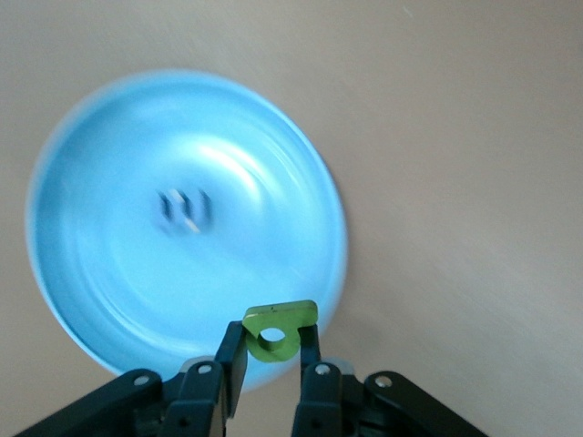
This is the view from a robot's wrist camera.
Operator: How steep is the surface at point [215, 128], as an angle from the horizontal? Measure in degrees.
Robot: 16
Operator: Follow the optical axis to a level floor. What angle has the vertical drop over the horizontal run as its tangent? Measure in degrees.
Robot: 82
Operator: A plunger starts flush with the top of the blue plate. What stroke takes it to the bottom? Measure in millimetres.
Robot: 19
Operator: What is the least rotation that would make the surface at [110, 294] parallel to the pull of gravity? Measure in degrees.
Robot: 73
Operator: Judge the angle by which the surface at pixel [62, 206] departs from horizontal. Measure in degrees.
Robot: 37
